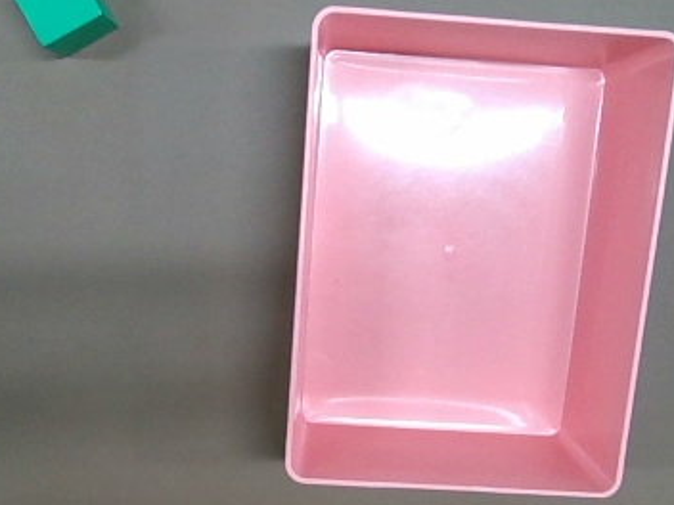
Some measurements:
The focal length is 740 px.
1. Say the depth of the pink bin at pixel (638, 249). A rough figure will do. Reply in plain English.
About 21 in from the camera.
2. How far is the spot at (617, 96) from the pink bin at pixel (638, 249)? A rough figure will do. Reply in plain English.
I'd say 5 in.
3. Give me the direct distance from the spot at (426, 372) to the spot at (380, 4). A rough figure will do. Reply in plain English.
They're about 12 in apart.
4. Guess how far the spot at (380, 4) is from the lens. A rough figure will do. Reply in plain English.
About 23 in from the camera.
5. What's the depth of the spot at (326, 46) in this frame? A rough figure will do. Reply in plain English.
The camera is 22 in from the spot at (326, 46).
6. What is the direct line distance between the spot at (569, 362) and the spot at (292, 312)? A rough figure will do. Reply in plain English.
About 9 in.
